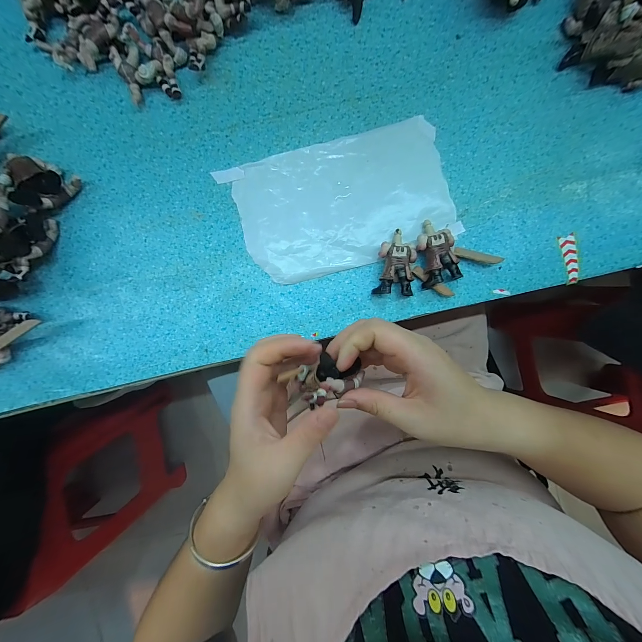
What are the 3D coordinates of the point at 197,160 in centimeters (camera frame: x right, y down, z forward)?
(-11.5, -14.9, 25.5)

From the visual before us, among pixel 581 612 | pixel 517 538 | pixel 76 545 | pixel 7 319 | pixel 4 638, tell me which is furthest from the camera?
pixel 4 638

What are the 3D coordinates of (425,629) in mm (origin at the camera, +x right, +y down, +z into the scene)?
(61, 179, 159)

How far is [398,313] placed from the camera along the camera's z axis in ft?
0.882

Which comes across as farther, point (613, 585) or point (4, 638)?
point (4, 638)

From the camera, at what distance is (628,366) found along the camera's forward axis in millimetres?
611

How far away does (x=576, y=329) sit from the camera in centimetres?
72.6

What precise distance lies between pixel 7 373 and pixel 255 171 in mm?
301

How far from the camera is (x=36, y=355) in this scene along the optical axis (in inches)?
10.12

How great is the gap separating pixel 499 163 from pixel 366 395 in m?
0.252

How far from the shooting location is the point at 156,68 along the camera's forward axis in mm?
235

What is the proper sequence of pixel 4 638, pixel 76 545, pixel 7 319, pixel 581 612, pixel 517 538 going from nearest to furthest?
pixel 581 612 < pixel 517 538 < pixel 7 319 < pixel 76 545 < pixel 4 638

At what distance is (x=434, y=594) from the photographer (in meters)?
0.168

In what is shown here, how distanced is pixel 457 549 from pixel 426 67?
1.270ft

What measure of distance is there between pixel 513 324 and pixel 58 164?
1.120 meters

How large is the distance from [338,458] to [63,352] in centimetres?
29.9

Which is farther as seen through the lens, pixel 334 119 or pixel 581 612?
pixel 334 119

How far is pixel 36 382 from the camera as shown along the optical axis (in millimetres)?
261

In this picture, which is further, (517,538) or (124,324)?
(124,324)

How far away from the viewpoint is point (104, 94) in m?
0.250

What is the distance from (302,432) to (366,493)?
0.122 meters

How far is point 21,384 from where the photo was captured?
10.28 inches

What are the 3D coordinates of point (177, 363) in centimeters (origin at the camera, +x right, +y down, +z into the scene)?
(-13.9, 4.2, 26.6)
